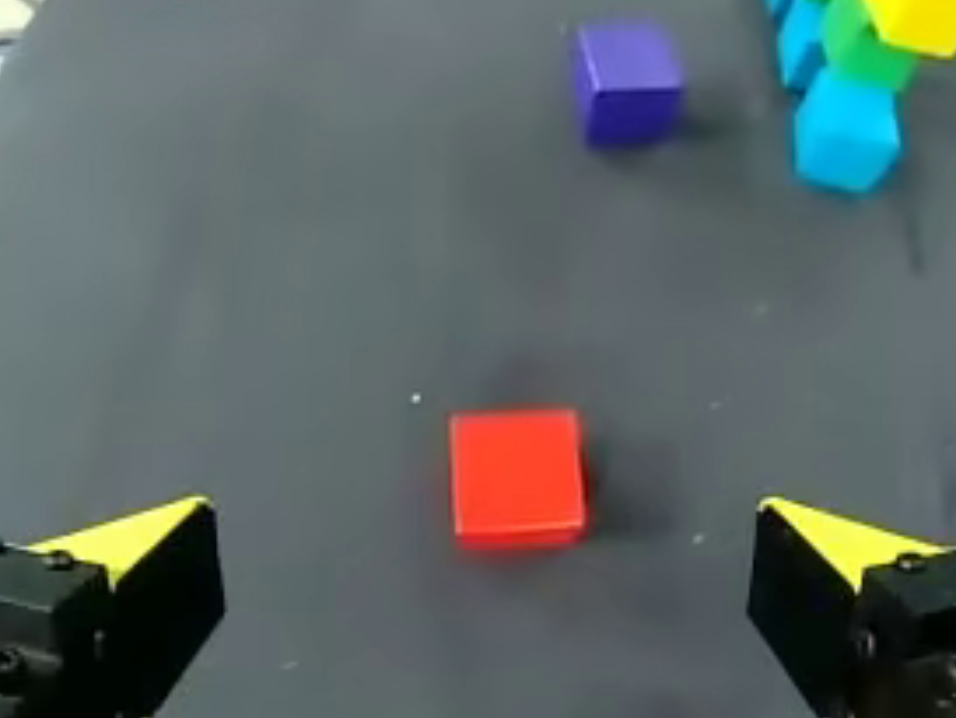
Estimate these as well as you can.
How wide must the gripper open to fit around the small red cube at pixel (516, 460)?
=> about 3.0 cm
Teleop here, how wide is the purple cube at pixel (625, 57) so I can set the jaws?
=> about 3.5 cm
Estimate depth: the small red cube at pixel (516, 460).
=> about 17.1 cm
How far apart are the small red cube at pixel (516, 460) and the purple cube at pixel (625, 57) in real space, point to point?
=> about 13.9 cm
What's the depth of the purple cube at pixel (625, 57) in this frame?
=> about 24.0 cm
